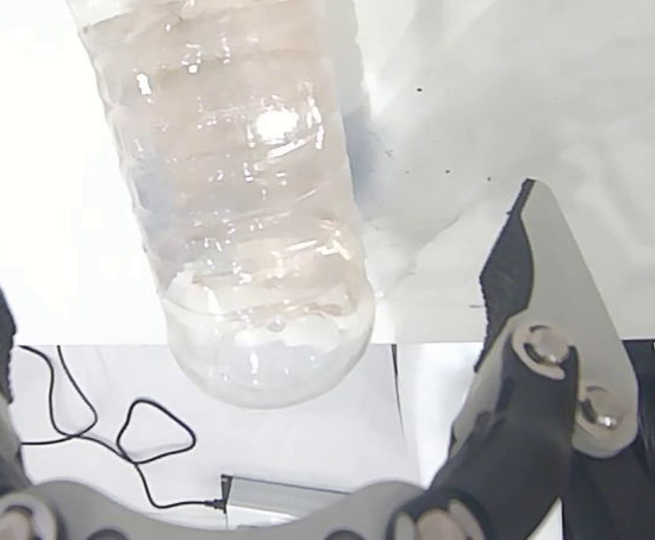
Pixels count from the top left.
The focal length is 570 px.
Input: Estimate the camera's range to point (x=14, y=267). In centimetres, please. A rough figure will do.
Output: 23 centimetres.
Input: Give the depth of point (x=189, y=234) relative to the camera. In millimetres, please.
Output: 149 millimetres.
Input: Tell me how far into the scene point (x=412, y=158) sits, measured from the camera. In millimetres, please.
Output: 197 millimetres.
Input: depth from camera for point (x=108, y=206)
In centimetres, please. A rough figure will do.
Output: 21 centimetres.
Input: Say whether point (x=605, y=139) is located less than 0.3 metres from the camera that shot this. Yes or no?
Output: Yes.
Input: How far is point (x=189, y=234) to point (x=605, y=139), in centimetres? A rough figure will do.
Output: 14 centimetres.
